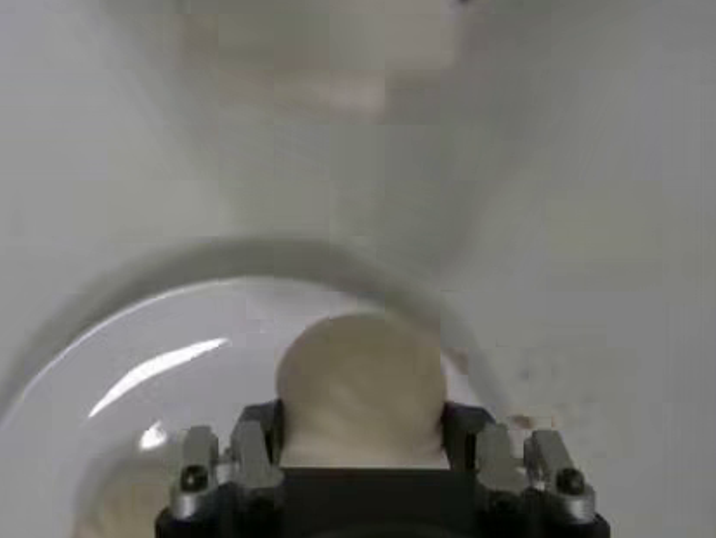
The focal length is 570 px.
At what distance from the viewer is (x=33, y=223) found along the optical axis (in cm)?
34.7

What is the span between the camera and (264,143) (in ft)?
1.24

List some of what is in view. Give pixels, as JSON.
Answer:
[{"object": "bun", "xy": [358, 387]}]

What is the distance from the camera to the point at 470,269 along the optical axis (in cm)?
40.6

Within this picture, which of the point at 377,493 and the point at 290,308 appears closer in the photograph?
the point at 377,493

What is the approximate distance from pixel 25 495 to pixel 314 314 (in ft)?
0.68

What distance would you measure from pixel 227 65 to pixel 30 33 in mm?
124

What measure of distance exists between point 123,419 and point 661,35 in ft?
1.56

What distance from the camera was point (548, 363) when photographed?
0.42 m

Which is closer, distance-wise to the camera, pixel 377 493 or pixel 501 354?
pixel 377 493

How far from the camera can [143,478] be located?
34.8 cm

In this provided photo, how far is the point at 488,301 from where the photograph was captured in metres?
0.41

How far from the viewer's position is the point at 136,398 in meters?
0.34

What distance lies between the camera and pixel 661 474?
1.421 feet

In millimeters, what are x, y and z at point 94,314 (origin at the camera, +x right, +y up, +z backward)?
(-167, -29, -352)

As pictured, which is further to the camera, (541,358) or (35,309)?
(541,358)

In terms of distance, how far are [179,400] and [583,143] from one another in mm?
338

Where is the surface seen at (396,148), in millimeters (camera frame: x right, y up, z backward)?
(26, 83, -396)
